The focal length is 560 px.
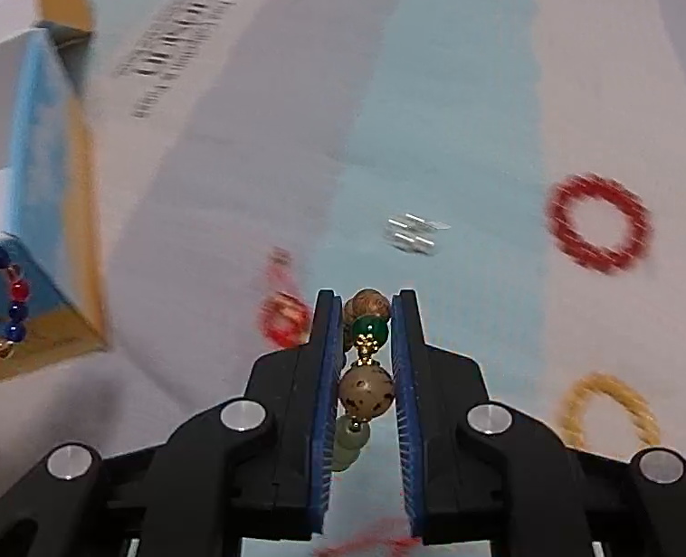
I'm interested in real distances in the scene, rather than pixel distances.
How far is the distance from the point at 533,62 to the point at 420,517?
1.556ft

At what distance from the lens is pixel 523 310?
12.91 inches

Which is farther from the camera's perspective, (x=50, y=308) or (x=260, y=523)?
(x=50, y=308)

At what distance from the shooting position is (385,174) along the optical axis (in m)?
0.399

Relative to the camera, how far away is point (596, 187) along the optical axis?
1.196ft

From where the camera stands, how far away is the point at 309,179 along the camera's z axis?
0.404 meters

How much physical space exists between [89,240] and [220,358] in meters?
0.140

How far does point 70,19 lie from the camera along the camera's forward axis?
46.1 cm

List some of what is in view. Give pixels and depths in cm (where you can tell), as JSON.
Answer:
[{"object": "striped bedspread", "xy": [447, 89], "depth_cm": 44.4}, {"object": "brown bead bracelet", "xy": [364, 388]}, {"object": "red knot charm", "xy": [282, 307], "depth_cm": 34.0}, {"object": "red bead bracelet", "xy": [596, 219]}]

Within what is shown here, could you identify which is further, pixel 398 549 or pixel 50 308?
pixel 50 308

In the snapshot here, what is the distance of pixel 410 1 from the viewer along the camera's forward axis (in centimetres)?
53.3

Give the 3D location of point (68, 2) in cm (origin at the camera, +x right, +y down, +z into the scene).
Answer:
(-28.3, -26.3, 46.1)

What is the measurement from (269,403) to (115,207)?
36.8cm

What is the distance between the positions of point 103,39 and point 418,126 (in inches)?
15.63

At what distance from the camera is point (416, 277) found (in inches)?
13.78

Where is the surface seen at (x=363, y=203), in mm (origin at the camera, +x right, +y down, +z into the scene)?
(14, -52, 387)

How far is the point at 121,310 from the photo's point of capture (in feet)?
1.177

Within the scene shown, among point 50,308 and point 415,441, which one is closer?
point 415,441
